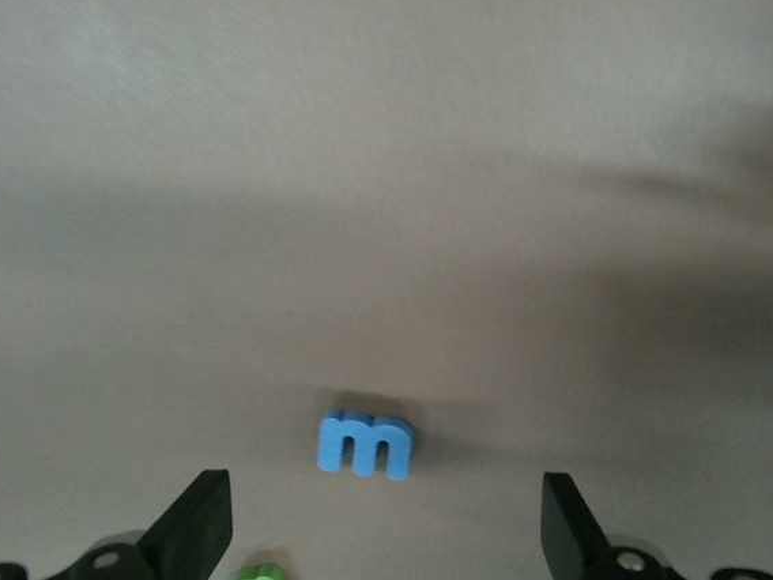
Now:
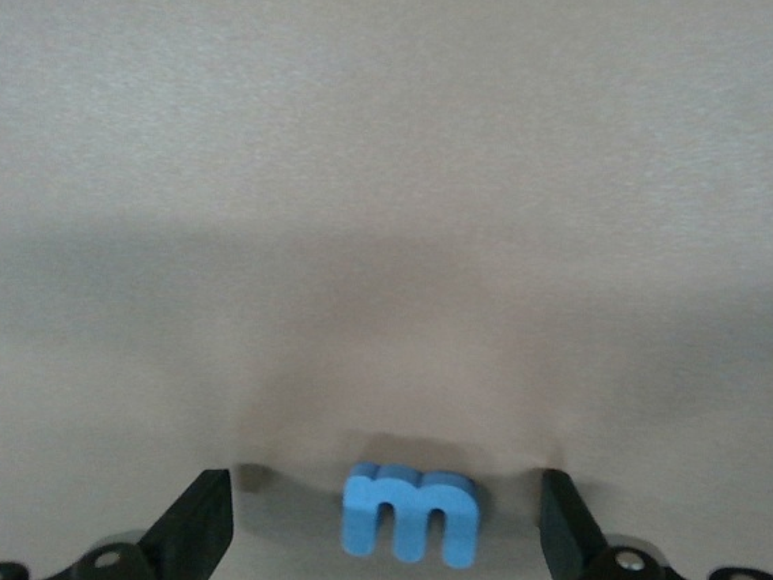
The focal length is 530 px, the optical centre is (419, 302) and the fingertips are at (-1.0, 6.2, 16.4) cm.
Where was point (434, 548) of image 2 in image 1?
[381, 467]
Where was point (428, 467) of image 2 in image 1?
[378, 413]
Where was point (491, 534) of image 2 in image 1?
[420, 457]
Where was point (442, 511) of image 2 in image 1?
[387, 442]
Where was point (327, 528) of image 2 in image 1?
[307, 454]
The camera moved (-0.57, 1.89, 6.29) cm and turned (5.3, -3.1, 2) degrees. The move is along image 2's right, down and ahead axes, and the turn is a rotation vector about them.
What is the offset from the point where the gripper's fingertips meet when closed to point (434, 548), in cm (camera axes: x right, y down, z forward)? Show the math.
Same point in image 1: (381, 467)
Lens distortion: small
Corrected for the turn = (381, 467) rotated by (-5.3, 3.1, -2) degrees = (416, 523)
Disparity in y = 523 - 548 = -25 px
Pixels from centre = 523 - 302 = 221 px
Depth = (focal length * move down - pixels from centre * move ahead) / disparity = (530 * 1.89 - 221 * 6.29) / (-25) = (1001.7 - 1390.09) / (-25) = -388.39 / (-25) = 15.5 cm
Right of the camera = (x - centre x) * depth / focal length = (434 - 419) * 15.5 / 530 = 0.4 cm
Down from the camera = (y - centre y) * depth / focal length = (548 - 302) * 15.5 / 530 = 7.2 cm
Offset = (right, down, depth) - fingertips = (0.4, 7.2, 15.5) - (-1.0, 6.2, 16.4) = (1.4, 1.0, -0.9) cm
Between the fingers? maybe
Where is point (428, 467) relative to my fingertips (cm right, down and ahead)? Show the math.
Same point in image 1: (378, 413)
Lens distortion: small
Corrected for the turn = (378, 413) rotated by (-5.3, 3.1, -2) degrees = (411, 466)
Disparity in x = 411 - 428 = -17 px
Pixels from centre = 411 - 419 = -8 px
Depth = (focal length * move right - pixels from centre * move ahead) / disparity = (530 * (-0.57) - (-8) * 6.29) / (-17) = (-302.1 - (-50.32)) / (-17) = -251.78 / (-17) = 14.8 cm
Right of the camera = (x - centre x) * depth / focal length = (428 - 419) * 14.8 / 530 = 0.3 cm
Down from the camera = (y - centre y) * depth / focal length = (467 - 302) * 14.8 / 530 = 4.6 cm
Offset = (right, down, depth) - fingertips = (0.3, 4.6, 14.8) - (-1.0, 6.2, 16.4) = (1.3, -1.6, -1.6) cm
Between the fingers? maybe
